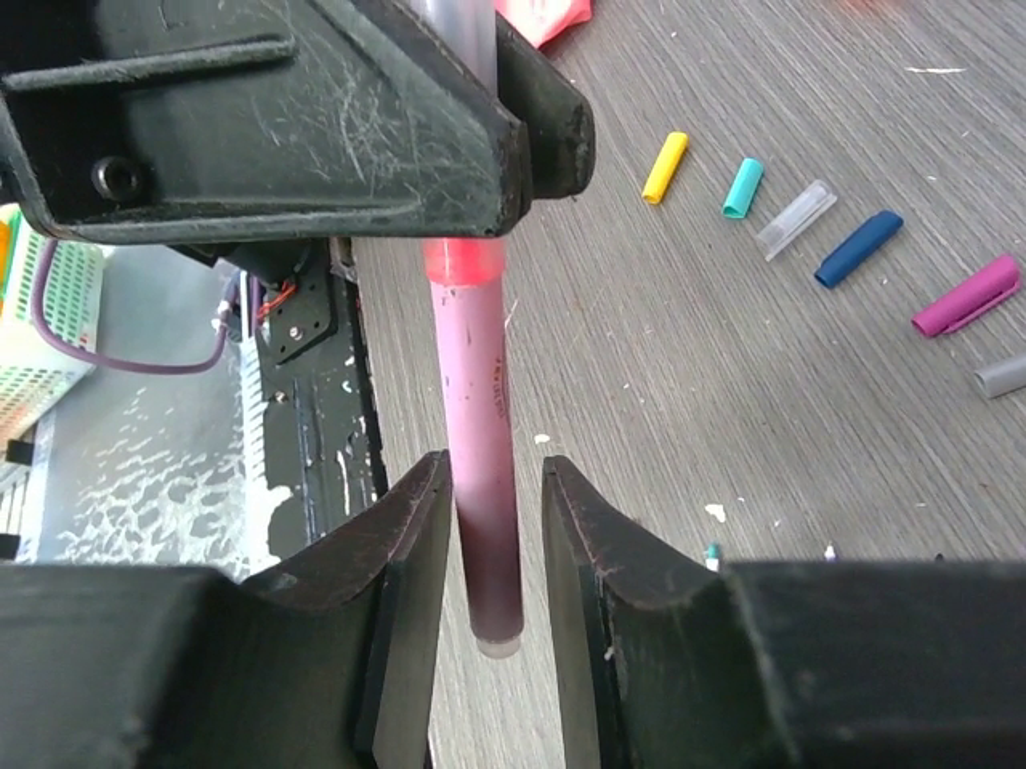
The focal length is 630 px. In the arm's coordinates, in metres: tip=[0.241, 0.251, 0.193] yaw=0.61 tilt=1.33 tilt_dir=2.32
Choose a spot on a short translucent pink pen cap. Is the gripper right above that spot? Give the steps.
Short translucent pink pen cap: at (996, 281)
Where the gripper would land: (696, 567)
Gap right in the image ≈ 0.140 m
Gap up in the image ≈ 0.100 m
Image right, in the arm's axes = (cos(yaw), sin(yaw)) = (cos(0.61), sin(0.61)) = (0.820, 0.573)
Image up, in the arm's axes = (-sin(yaw), cos(yaw)) = (-0.573, 0.820)
Move = gap right × image right + gap up × image up = 0.140 × (0.820, 0.573) + 0.100 × (-0.573, 0.820) = (0.058, 0.162) m
Target = tip + move = (0.241, 0.251) + (0.058, 0.162) = (0.299, 0.413) m
Length of the move = √(0.058² + 0.162²) = 0.172 m
Lined up (within 0.02 m)? 0.172 ≥ 0.02, so no
